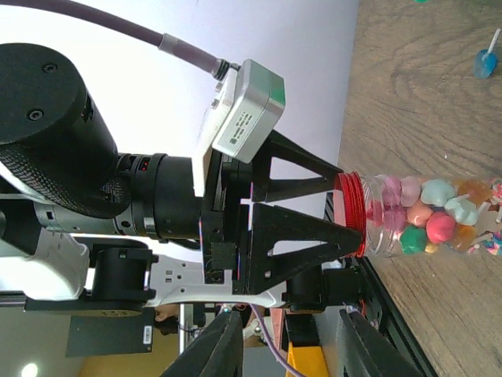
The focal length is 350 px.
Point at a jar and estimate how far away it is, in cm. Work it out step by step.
Pixel: (412, 214)
Edges: (430, 176), (430, 253)
Span in pixels = 253 - 176 = 77 px
Physical span ≈ 5.8 cm
Distance = focal length × physical span / span in pixels = 350 × 5.8 / 77 = 26.4 cm
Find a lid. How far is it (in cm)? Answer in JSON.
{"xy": [348, 195], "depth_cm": 24.6}
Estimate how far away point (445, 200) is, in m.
0.251
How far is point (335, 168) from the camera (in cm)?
26.9
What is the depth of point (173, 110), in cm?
72.3
